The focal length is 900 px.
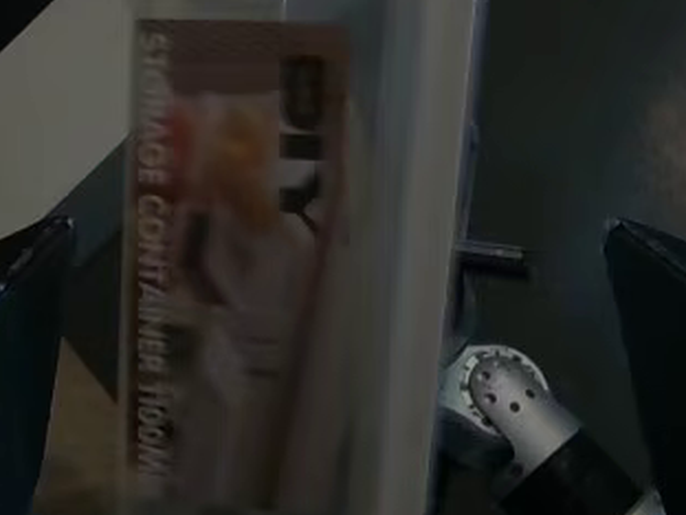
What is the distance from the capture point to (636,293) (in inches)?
4.02

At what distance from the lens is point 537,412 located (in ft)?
1.333

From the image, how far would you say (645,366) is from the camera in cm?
10.0

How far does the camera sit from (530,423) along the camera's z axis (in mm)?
403

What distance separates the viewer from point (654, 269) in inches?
3.85

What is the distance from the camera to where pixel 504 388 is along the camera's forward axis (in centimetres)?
40.8

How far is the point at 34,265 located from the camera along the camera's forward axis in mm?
92
